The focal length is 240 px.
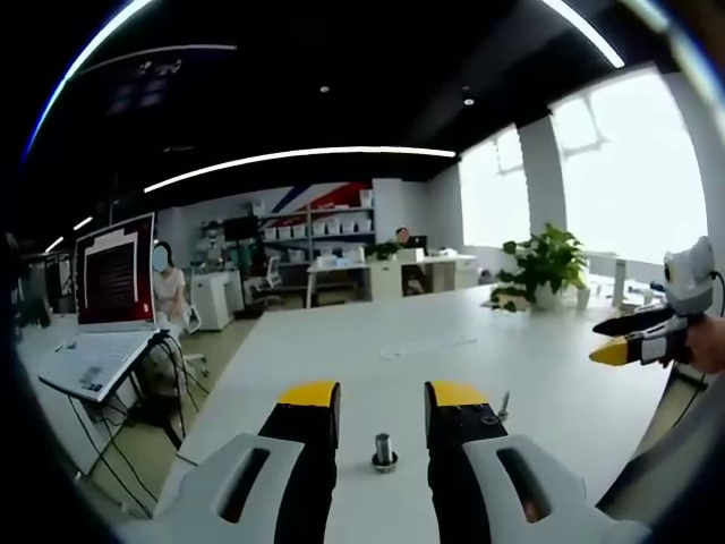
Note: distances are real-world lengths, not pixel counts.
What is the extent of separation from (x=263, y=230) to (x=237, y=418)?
5739 millimetres

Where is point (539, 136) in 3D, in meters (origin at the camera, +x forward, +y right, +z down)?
(2.122, 2.036, -1.766)

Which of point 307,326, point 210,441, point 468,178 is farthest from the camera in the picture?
point 468,178

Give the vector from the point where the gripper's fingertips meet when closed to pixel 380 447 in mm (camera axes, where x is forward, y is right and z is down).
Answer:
(129, 5, 170)

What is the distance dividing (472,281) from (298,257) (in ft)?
13.081

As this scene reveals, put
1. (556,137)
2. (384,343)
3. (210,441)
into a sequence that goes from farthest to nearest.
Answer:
(556,137) → (384,343) → (210,441)

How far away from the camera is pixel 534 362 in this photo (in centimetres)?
48.7

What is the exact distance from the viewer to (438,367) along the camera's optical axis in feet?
1.790

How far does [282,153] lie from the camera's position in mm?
3627

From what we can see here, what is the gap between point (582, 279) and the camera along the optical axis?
2.583 feet

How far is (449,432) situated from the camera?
0.068 meters

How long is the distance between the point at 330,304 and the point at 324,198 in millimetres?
2937

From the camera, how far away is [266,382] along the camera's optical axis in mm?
494

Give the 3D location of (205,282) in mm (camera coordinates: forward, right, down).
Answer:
(2756, -2444, 85)

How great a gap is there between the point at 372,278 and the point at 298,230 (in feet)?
9.984

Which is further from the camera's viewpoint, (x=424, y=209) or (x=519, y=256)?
(x=424, y=209)

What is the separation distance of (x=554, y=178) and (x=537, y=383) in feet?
9.193

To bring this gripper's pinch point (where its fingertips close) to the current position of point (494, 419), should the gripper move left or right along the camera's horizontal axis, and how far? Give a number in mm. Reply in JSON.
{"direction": "right", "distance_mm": 46}

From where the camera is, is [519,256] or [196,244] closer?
[519,256]

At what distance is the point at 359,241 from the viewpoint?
5.809m

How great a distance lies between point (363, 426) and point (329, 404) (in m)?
0.344

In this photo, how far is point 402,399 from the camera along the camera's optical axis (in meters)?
0.434

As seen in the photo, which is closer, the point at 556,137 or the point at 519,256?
the point at 519,256

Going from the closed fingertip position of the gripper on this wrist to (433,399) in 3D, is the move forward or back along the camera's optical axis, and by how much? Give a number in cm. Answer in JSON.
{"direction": "back", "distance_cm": 3.4}

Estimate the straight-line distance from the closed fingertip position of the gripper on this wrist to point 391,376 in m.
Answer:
0.439

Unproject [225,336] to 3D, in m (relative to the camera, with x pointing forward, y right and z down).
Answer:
(2.853, -2.174, 0.846)

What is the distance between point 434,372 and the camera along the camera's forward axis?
527 millimetres
